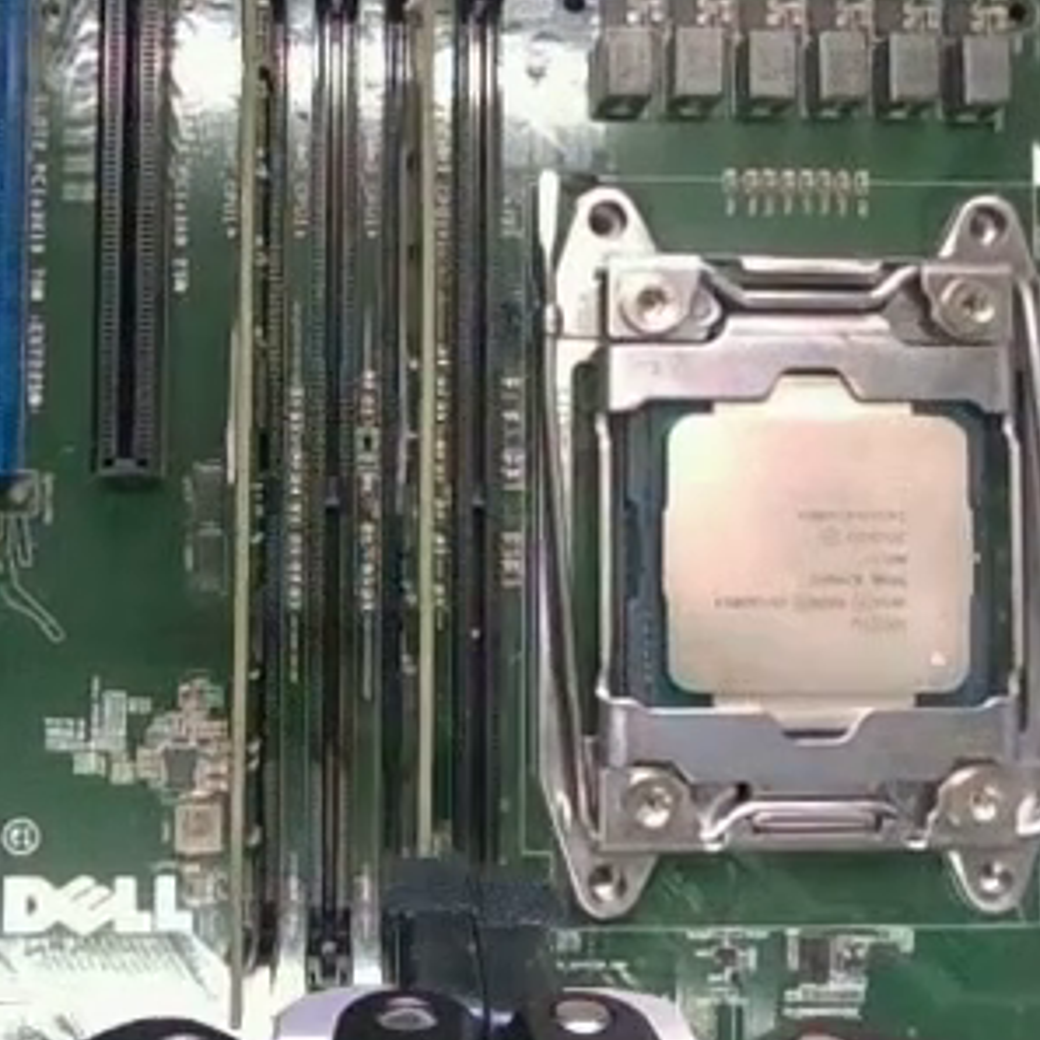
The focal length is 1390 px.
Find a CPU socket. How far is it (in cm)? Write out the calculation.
Position in the image: (814, 642)
Opposite edges: (805, 262), (811, 850)
Size in pixels = √((811 − 805)² + (850 − 262)²) = 588 px
True size ≈ 8.3 cm
Distance from the camera = focal length × true size ÷ size in pixels = 1390 × 8.3 ÷ 588 = 19.6 cm
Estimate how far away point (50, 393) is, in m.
0.198
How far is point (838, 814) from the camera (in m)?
0.193
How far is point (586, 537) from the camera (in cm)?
19.6
